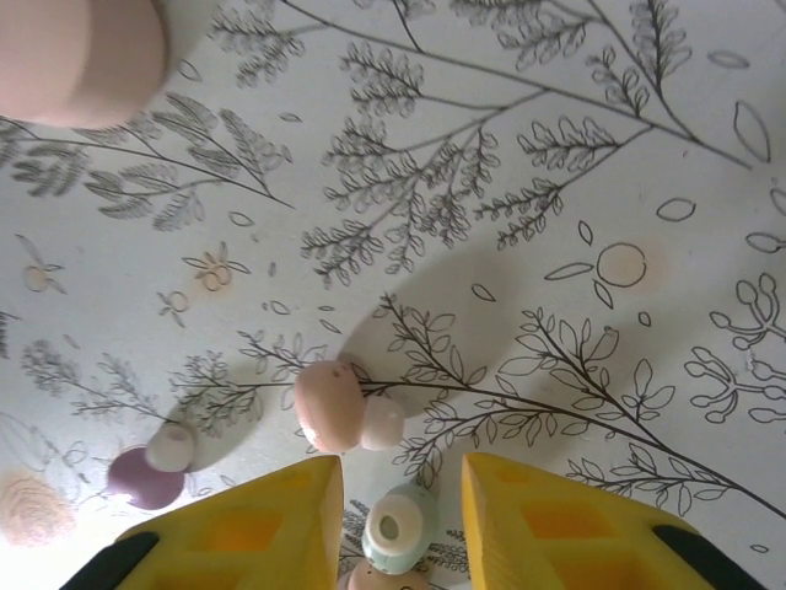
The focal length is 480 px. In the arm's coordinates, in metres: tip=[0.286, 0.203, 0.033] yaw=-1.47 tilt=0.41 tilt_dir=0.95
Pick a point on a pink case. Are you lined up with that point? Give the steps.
Pink case: at (80, 60)
Where the gripper would land: (429, 430)
Error right in the picture ≈ -0.063 m
Error up in the picture ≈ 0.081 m
Picture right, in the arm's axes = (cos(yaw), sin(yaw)) = (cos(-1.47), sin(-1.47)) = (0.101, -0.995)
Picture up, in the arm's axes = (-sin(yaw), cos(yaw)) = (0.995, 0.101)
Move = error right × picture right + error up × picture up = -0.063 × (0.101, -0.995) + 0.081 × (0.995, 0.101) = (0.074, 0.071) m
Target = tip + move = (0.286, 0.203) + (0.074, 0.071) = (0.360, 0.274) m
Distance to move = √(0.074² + 0.071²) = 0.103 m
Lined up (within 0.02 m)? 0.103 ≥ 0.02, so no
